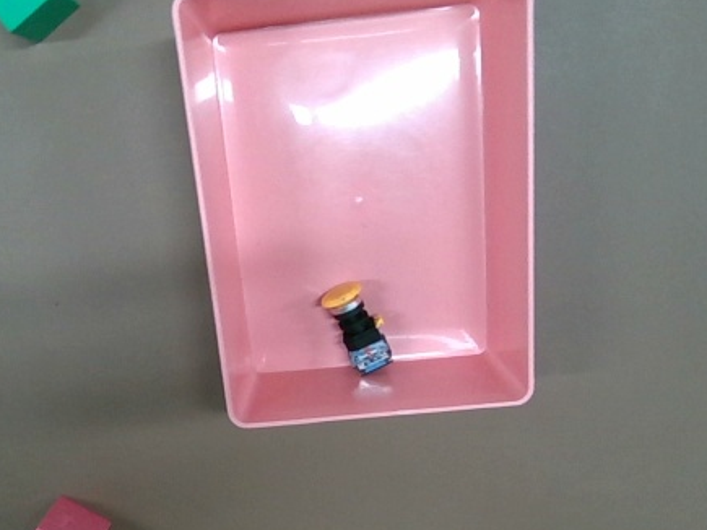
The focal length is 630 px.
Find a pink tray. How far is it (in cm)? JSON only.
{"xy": [358, 101], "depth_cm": 52.7}
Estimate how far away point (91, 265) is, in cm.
57.3
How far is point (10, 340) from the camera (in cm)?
59.5
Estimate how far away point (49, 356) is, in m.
0.599
